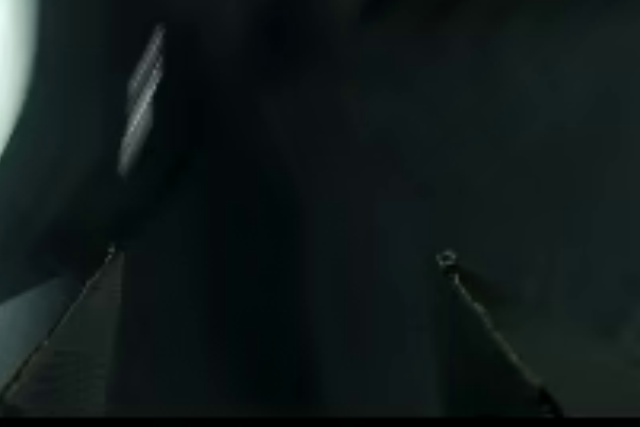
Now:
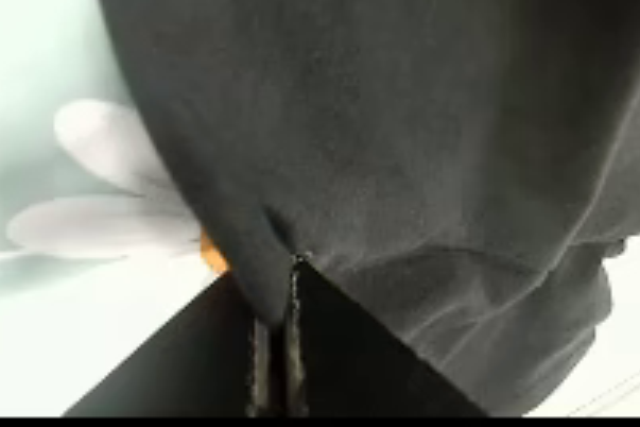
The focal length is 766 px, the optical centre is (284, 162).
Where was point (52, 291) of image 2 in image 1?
out of view
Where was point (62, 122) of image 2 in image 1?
out of view
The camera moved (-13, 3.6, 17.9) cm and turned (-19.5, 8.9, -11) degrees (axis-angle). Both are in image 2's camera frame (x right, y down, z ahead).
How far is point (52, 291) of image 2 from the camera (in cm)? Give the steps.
Same point in image 1: out of view, so can't triangulate
Estimated depth ≈ 14.7 cm
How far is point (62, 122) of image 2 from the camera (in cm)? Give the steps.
Same point in image 1: out of view, so can't triangulate
Estimated depth ≈ 12.8 cm
